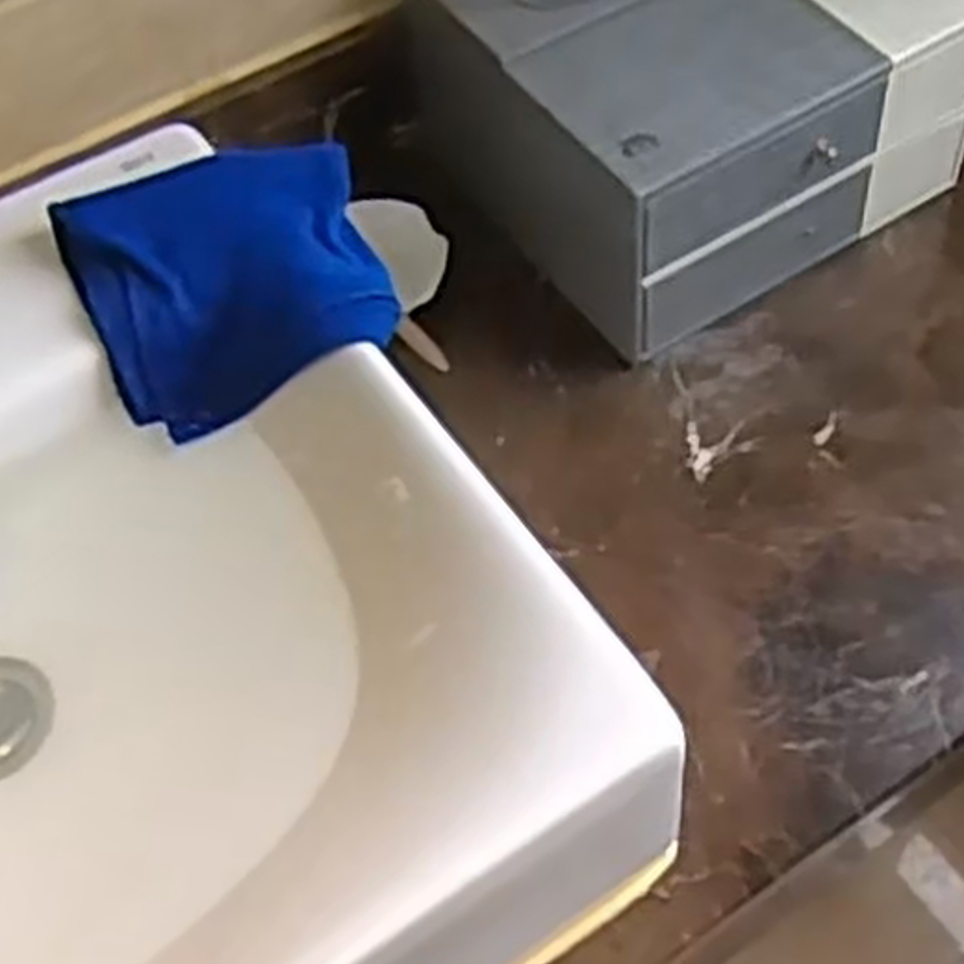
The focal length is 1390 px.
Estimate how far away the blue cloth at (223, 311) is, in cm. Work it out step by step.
Edge pixels: (108, 364), (383, 264)
True span ~ 14.1 cm
Span in pixels = sqrt((383 - 108)**2 + (364 - 264)**2) = 293 px
Depth = focal length * true span / span in pixels = 1390 * 14.1 / 293 = 66.9 cm
